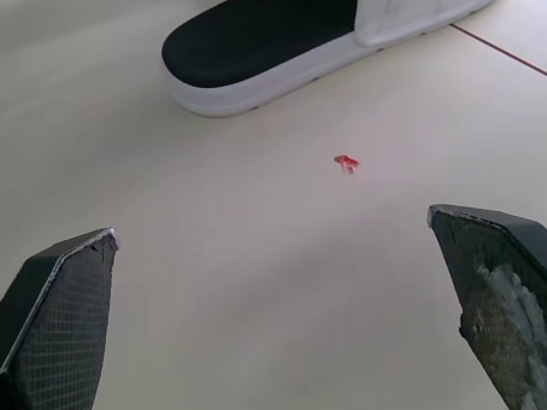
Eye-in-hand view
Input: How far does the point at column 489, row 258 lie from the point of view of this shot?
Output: 8.1 cm
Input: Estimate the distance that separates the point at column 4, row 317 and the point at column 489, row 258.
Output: 7.6 cm
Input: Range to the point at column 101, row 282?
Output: 9.2 cm
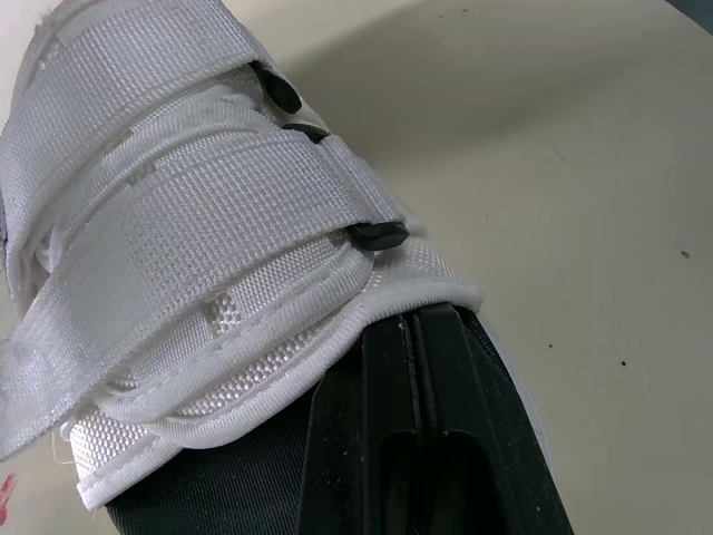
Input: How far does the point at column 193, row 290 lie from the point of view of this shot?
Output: 7.1 cm
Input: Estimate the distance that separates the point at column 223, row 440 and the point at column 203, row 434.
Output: 0.4 cm
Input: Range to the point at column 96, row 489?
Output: 8.2 cm
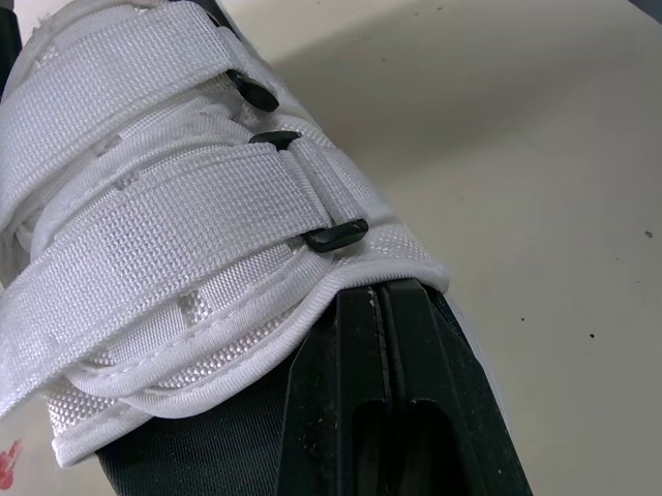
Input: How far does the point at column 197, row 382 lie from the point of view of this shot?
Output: 7.7 cm
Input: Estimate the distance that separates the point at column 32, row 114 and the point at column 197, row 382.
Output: 7.1 cm
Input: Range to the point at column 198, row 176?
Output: 7.7 cm
